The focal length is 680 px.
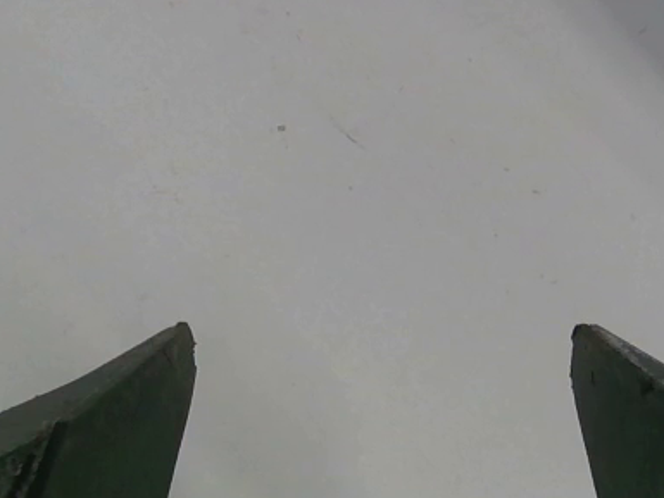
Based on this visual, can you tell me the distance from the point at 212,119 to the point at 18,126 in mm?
86

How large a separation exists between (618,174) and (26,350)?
0.33 metres

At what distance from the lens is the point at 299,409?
0.983 ft

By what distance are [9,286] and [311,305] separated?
127mm

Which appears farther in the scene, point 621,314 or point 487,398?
point 621,314

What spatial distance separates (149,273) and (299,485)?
0.372 ft

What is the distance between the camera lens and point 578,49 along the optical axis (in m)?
0.42

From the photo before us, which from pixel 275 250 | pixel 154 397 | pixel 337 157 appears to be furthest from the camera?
pixel 337 157

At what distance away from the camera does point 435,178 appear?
1.175 feet

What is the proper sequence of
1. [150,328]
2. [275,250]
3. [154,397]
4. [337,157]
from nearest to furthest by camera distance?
[154,397]
[150,328]
[275,250]
[337,157]

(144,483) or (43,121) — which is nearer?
(144,483)

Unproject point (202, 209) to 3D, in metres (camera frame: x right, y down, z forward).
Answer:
(-0.060, -0.018, 0.320)

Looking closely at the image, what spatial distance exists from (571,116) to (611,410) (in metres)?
0.32

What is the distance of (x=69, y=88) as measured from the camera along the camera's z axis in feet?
1.07

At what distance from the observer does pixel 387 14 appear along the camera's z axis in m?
0.39

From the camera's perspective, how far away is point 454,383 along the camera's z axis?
322 mm

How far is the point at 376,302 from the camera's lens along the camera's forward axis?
326 mm

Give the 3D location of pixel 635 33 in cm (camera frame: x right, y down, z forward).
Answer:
(20.4, -14.5, 43.7)

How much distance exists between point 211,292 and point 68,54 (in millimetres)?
134

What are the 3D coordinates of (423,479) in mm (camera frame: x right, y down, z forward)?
(42, 105, 302)

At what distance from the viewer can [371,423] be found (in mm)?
306

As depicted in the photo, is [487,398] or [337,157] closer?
[487,398]

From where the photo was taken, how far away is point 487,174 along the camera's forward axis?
1.206ft
